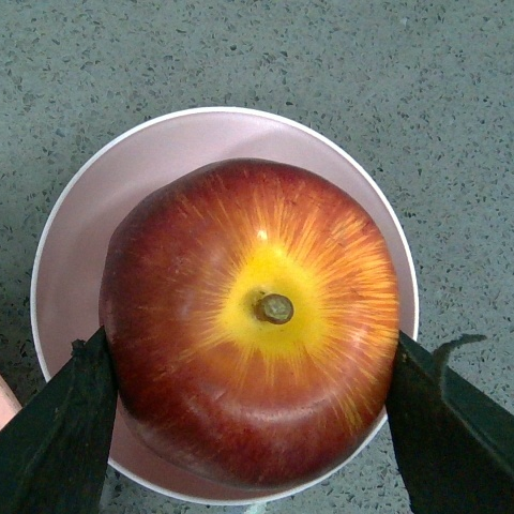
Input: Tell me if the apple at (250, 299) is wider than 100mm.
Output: no
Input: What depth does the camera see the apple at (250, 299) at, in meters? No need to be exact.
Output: 0.08m
